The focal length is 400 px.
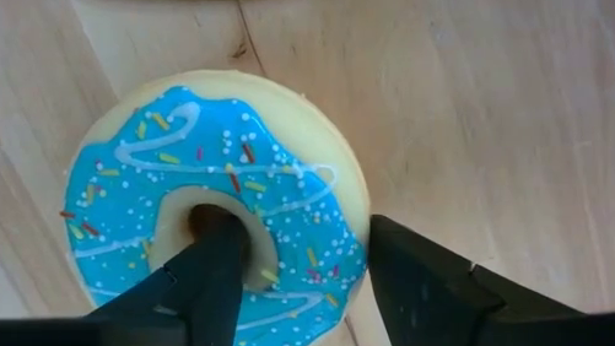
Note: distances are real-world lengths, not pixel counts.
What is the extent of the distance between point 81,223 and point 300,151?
0.06 meters

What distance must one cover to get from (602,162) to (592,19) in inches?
1.48

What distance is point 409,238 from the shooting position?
0.09 metres

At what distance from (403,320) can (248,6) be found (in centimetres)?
8.6

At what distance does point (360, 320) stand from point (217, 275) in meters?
0.07

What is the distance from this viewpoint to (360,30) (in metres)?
0.11

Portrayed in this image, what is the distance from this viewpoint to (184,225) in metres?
0.10

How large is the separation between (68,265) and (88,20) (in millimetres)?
81

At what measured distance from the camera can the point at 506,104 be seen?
11.0 centimetres

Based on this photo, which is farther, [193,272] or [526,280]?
[526,280]

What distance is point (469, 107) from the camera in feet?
0.36

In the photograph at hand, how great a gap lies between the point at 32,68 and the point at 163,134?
6.3 centimetres

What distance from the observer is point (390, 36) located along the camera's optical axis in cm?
10.7

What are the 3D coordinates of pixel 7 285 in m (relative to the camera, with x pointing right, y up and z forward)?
(-0.107, -0.040, 0.134)

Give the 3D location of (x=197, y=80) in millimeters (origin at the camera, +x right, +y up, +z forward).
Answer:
(-25, 21, 87)

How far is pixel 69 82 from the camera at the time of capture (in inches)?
4.48

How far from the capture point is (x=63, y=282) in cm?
13.2

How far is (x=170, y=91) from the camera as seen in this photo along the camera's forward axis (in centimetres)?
8.5

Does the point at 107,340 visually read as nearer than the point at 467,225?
Yes

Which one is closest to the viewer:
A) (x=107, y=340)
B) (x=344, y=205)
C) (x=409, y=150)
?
(x=107, y=340)

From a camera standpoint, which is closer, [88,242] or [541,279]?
[88,242]

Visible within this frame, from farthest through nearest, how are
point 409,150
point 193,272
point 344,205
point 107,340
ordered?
1. point 409,150
2. point 344,205
3. point 193,272
4. point 107,340

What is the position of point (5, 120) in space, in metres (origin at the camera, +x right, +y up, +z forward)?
(-0.095, 0.016, 0.118)
